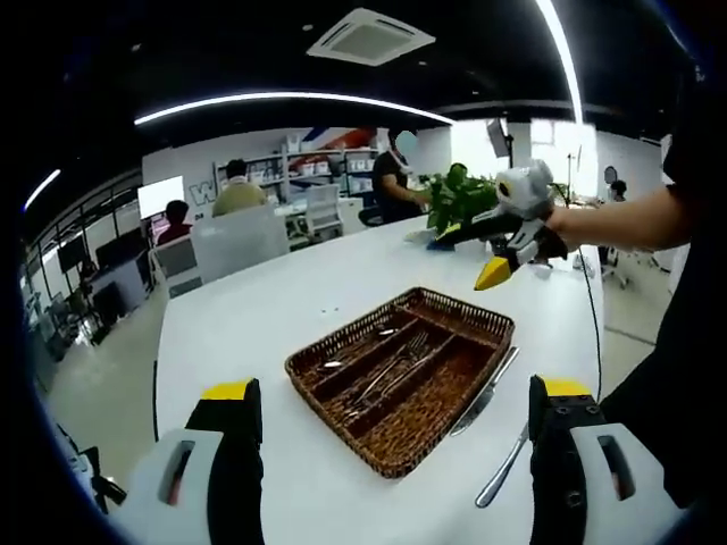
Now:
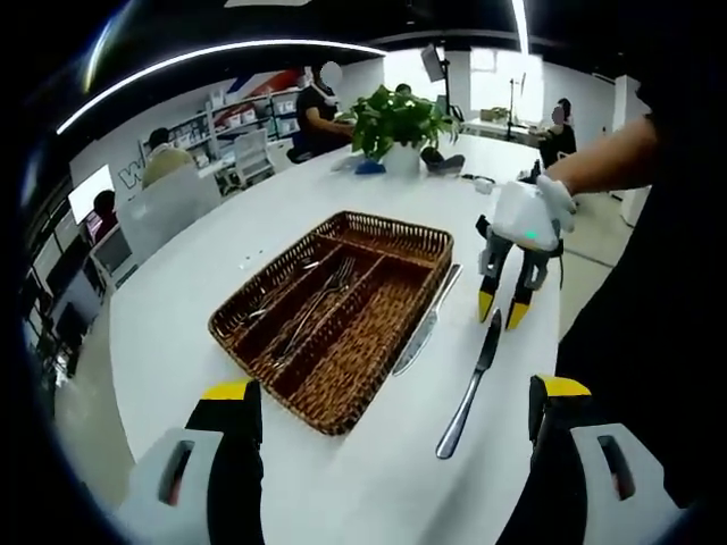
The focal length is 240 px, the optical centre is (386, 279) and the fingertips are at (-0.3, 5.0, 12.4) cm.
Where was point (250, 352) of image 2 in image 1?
[324, 397]
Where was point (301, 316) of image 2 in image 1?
[374, 375]
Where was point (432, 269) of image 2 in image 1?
[495, 350]
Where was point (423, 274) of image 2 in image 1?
[486, 353]
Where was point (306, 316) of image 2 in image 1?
[379, 375]
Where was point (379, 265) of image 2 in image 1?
[450, 342]
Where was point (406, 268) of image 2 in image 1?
[471, 346]
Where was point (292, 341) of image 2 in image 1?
[364, 394]
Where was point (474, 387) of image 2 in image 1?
[517, 451]
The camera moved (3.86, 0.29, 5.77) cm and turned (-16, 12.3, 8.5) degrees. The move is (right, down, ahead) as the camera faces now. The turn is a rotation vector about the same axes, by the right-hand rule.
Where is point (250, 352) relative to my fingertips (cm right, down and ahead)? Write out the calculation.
Same point in image 1: (324, 397)
Lens distortion: too large to triangulate
Estimated depth ≈ 28.0 cm
Right of the camera ≈ -18.6 cm
Down from the camera ≈ 10.0 cm
From the fingertips = (right, down, depth) - fingertips = (-18.6, 10.0, 28.0) - (-0.3, 5.0, 12.4) = (-18.3, 5.0, 15.6) cm
Between the fingers? no
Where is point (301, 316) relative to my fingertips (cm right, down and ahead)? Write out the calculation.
Same point in image 1: (374, 375)
Lens distortion: too large to triangulate
Estimated depth ≈ 34.0 cm
Right of the camera ≈ -12.6 cm
Down from the camera ≈ 5.4 cm
From the fingertips = (right, down, depth) - fingertips = (-12.6, 5.4, 34.0) - (-0.3, 5.0, 12.4) = (-12.3, 0.4, 21.6) cm
Between the fingers? no
